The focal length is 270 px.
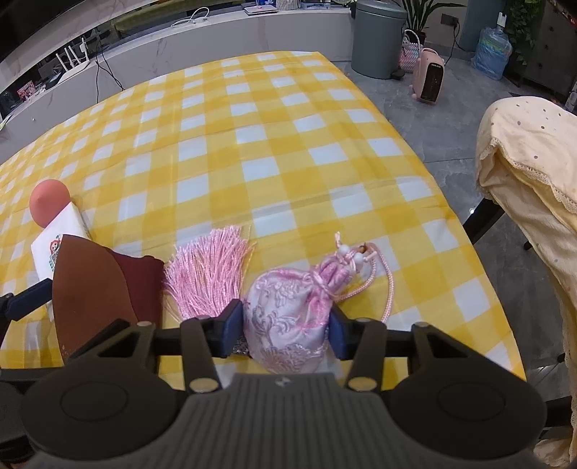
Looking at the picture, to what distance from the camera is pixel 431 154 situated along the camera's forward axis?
768 millimetres

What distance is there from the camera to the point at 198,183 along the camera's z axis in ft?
0.705

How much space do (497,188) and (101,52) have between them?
1.622 m

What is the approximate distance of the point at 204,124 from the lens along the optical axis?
0.260 metres

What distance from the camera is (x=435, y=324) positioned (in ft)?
0.477

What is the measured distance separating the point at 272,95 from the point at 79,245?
0.253m

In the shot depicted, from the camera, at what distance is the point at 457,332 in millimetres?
141

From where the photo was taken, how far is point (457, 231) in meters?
0.180

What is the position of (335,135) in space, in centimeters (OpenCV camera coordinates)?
(4.8, -9.9, 23.5)

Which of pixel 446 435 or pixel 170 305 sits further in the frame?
pixel 170 305

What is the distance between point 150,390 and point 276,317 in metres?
0.072

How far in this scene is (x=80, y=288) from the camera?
0.149m

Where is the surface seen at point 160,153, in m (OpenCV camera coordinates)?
(-0.123, -0.088, 0.241)

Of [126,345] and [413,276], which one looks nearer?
[126,345]

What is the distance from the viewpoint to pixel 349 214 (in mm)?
189

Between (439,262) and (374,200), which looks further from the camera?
(374,200)

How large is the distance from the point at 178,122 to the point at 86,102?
4.030ft

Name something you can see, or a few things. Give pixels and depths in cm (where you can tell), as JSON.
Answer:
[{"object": "pink drawstring pouch", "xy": [289, 321], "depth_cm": 11.5}, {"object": "cord", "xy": [391, 287]}]
